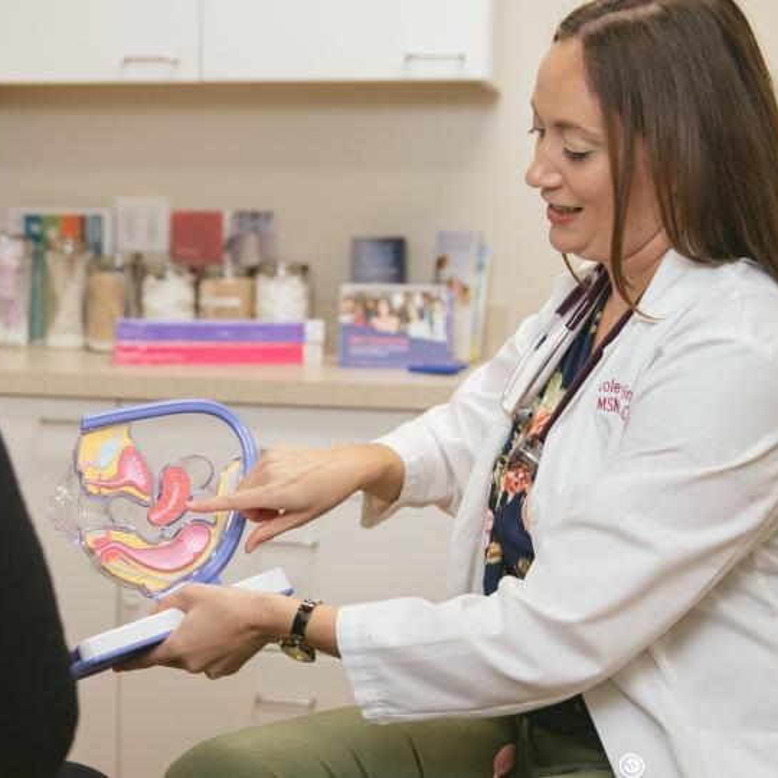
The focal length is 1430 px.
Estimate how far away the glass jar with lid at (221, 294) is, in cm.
285.7
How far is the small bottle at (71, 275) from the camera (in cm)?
294.5
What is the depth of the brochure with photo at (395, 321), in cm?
268.2
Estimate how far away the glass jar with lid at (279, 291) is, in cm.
284.2
